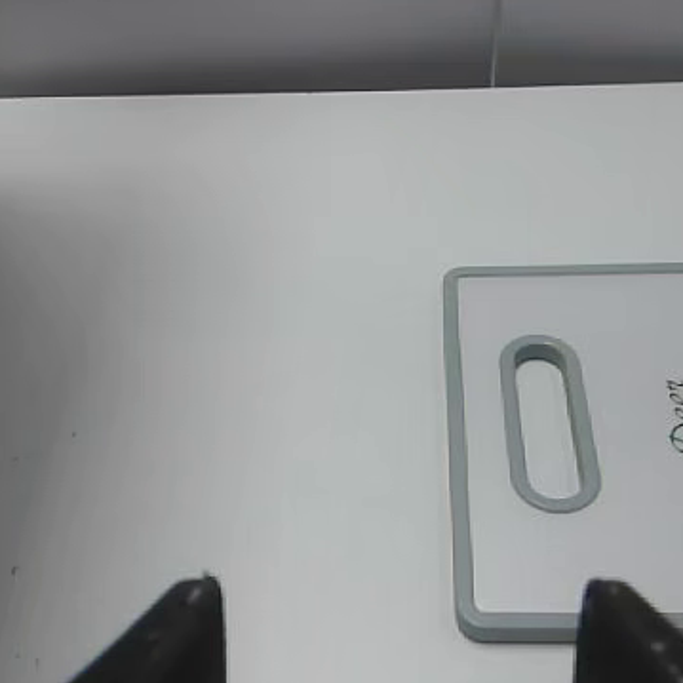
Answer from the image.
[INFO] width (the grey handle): 4.1 cm
